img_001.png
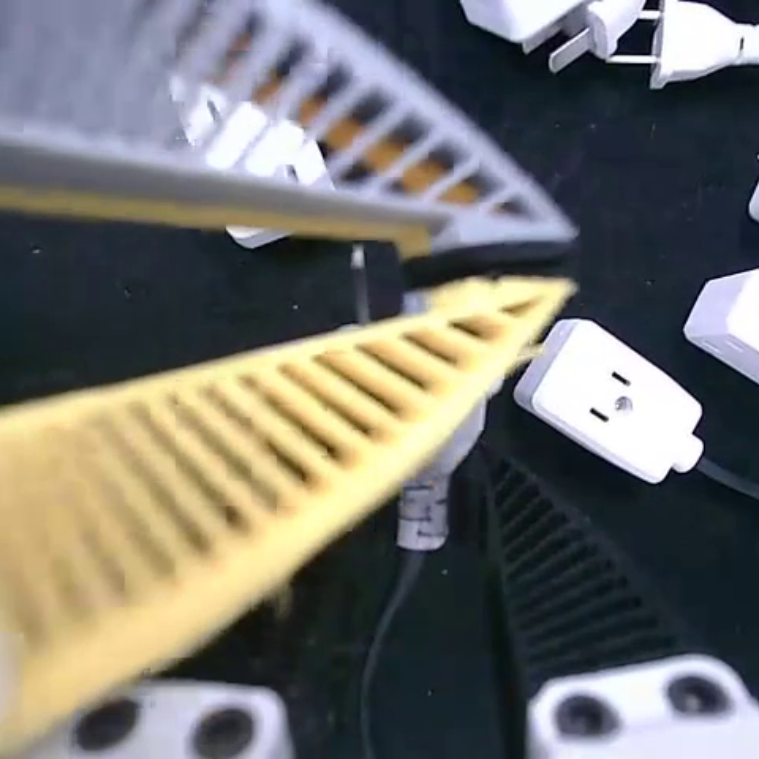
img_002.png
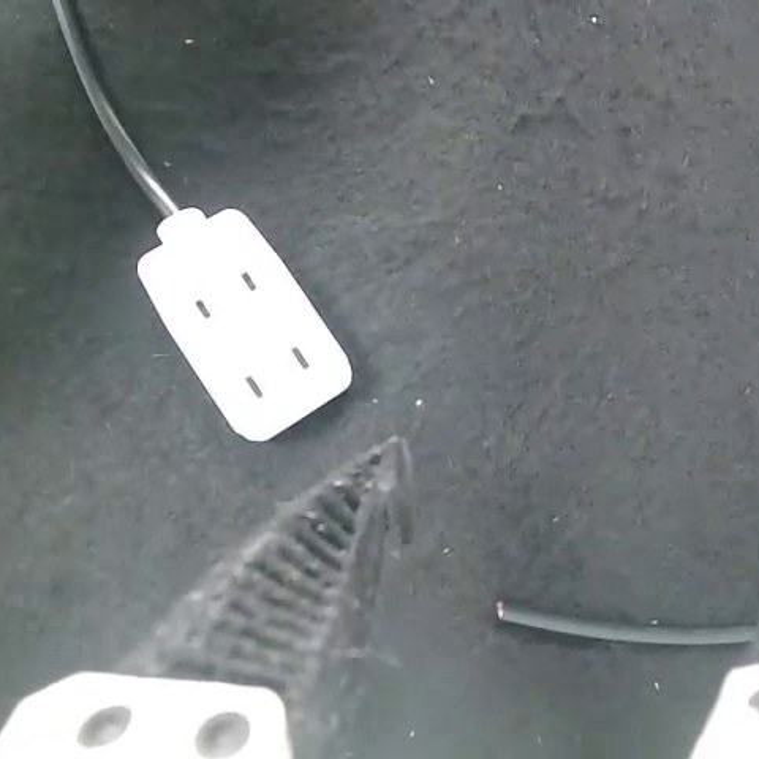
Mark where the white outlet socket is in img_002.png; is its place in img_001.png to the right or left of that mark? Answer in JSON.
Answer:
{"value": "right"}
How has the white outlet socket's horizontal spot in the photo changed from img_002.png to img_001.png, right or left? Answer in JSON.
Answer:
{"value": "right"}
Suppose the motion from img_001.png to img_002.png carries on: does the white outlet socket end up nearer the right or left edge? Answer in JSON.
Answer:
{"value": "left"}
